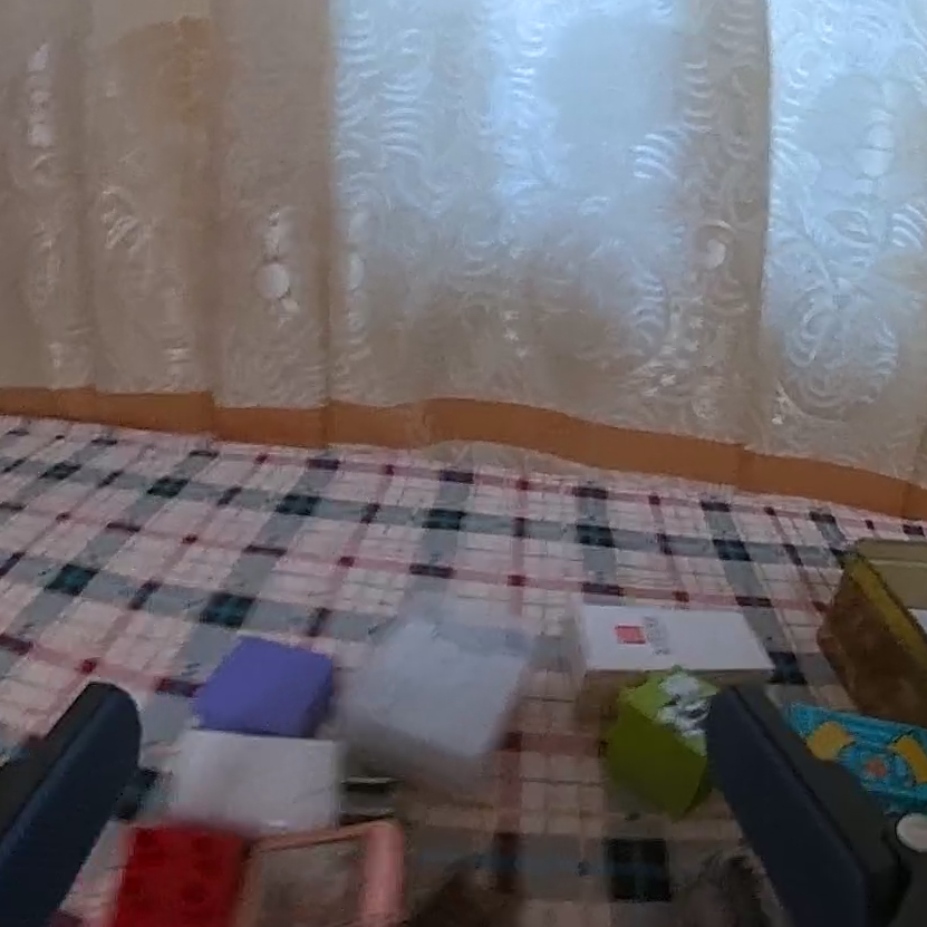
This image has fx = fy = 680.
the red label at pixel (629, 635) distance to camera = 25.3 centimeters.
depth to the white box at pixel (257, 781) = 18.5 centimeters.
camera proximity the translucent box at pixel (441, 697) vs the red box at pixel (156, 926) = The red box.
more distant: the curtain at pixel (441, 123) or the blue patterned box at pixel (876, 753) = The curtain.
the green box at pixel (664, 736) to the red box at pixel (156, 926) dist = 15.9 centimeters.
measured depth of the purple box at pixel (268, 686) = 21.8 centimeters.
